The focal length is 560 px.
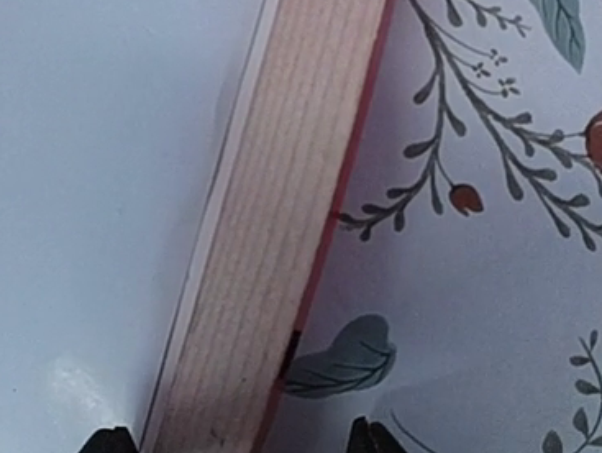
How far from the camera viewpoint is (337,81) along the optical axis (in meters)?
0.080

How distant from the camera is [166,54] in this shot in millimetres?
103

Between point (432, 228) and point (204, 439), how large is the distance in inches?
2.08

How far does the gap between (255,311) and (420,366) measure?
3.6 cm

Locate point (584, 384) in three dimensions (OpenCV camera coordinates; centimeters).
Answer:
(5.4, 3.1, 9.5)

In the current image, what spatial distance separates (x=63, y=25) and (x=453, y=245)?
0.088 metres

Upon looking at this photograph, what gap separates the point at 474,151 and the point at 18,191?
88 millimetres

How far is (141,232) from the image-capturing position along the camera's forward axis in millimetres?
102

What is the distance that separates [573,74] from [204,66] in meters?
0.070

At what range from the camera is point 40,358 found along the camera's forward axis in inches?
4.12

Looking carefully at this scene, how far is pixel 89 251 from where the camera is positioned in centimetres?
10.2

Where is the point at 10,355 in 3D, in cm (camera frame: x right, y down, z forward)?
(-6.0, 2.9, 10.5)

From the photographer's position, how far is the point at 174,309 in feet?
0.331

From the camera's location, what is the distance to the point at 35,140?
10.2cm

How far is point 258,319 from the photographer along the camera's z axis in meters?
0.084

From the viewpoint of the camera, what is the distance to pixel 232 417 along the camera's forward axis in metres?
0.085

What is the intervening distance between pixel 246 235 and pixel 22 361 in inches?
2.39

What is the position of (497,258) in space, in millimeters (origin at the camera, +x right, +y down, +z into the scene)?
(35, 6, 97)
